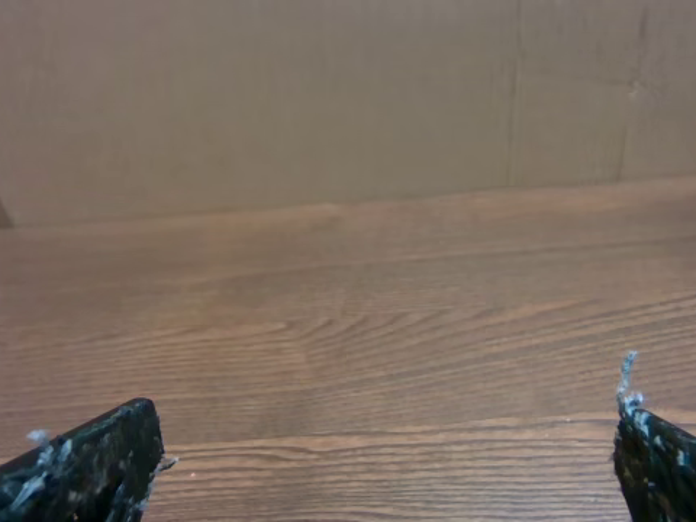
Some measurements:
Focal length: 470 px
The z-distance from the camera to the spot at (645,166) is 23 in.
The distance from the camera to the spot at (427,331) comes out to 15 in.
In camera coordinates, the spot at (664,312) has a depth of 14 in.
